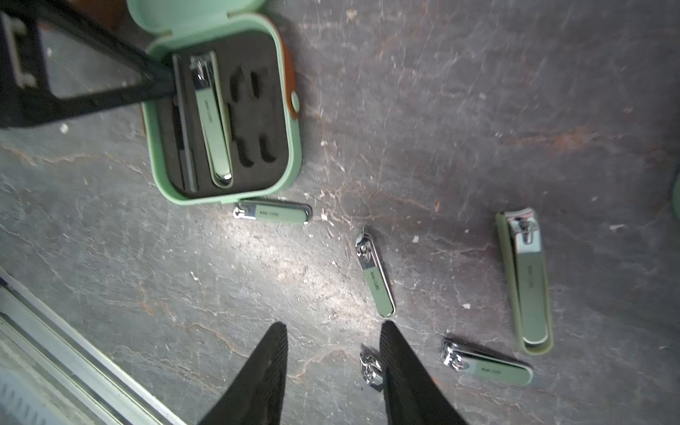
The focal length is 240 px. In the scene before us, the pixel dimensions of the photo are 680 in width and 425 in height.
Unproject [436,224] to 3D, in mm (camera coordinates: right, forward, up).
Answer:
(69, 160, -11)

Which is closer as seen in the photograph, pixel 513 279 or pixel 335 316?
pixel 513 279

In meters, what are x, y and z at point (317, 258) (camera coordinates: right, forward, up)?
(-0.012, 0.176, -0.036)

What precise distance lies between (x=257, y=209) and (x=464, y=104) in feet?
0.52

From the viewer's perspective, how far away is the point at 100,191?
0.21m

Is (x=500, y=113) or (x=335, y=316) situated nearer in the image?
(x=500, y=113)

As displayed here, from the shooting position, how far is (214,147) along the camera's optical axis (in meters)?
0.18

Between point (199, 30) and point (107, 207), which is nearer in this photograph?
point (199, 30)

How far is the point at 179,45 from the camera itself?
0.17 m

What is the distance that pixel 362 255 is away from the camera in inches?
6.71

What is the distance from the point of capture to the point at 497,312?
0.517 feet

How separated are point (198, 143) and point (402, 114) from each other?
0.491ft

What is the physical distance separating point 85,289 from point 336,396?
0.24 meters

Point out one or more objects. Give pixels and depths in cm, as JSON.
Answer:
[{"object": "tilted clipper", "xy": [374, 276], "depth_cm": 17.0}, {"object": "big clipper", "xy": [527, 280], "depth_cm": 14.6}, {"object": "slim clipper", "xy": [272, 214], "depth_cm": 17.9}, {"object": "small clipper", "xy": [370, 369], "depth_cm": 17.4}, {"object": "seated clipper", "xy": [212, 121], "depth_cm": 17.6}]

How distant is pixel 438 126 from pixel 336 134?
6.8 cm

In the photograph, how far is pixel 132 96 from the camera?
15.1cm

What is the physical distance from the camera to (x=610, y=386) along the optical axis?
0.15m

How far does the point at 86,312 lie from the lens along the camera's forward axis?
21.7 cm
